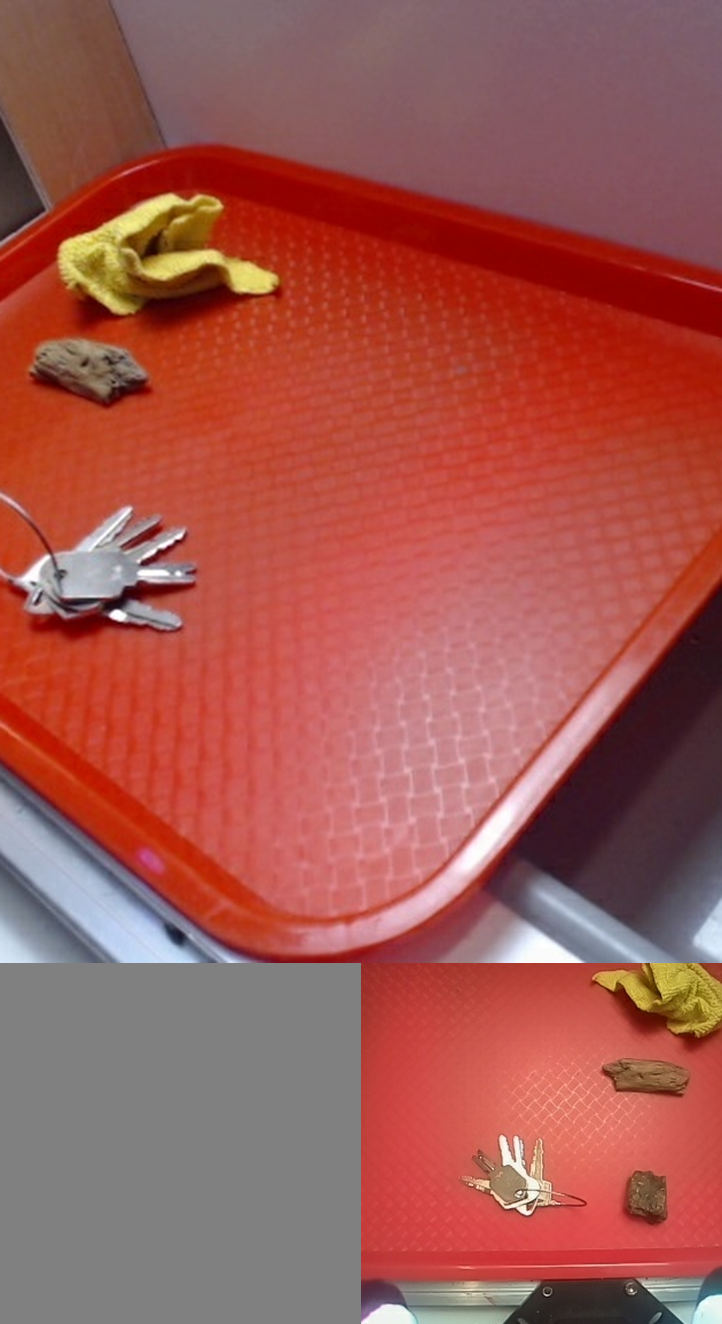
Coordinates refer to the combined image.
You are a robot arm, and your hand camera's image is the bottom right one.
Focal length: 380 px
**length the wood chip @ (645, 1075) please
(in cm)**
approx. 6.7 centimeters

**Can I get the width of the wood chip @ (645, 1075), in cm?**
approx. 2.6 centimeters

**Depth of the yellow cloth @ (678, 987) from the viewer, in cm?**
approx. 26.6 centimeters

